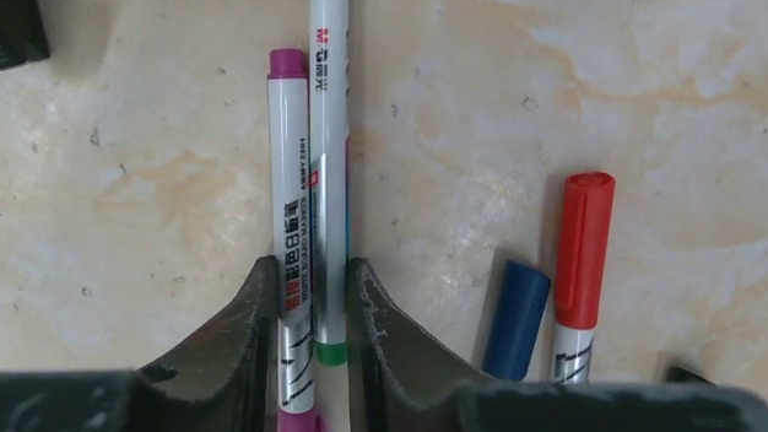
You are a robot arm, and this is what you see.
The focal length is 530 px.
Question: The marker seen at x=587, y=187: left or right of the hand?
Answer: right

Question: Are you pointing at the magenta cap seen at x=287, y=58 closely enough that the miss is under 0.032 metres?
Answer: nope

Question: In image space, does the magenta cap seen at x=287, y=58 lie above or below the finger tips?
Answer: above

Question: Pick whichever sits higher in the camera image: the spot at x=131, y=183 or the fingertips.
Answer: the spot at x=131, y=183

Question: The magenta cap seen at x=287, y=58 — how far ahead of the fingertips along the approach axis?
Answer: 0.03 metres

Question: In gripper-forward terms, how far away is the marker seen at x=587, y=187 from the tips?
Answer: 0.01 metres

